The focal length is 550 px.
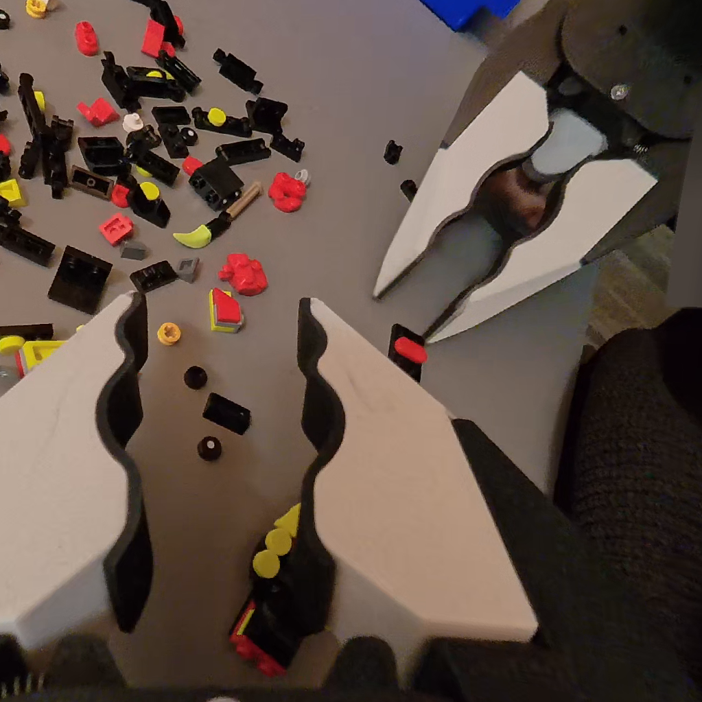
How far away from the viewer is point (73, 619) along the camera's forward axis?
59 mm

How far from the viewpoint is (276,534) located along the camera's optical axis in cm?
16.9

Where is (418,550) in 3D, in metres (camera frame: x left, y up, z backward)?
(-0.007, -0.026, -0.075)

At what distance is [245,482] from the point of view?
183mm

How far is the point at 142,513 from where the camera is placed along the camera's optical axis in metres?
0.072

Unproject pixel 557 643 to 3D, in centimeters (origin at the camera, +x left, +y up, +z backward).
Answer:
(-2.1, -3.3, -6.8)

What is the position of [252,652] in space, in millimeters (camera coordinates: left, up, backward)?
(29, -85, -150)

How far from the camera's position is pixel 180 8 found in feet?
0.872

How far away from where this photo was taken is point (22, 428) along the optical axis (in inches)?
3.18

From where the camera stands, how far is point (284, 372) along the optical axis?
0.698ft

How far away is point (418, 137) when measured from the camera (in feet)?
1.128

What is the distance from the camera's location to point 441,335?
0.826 feet
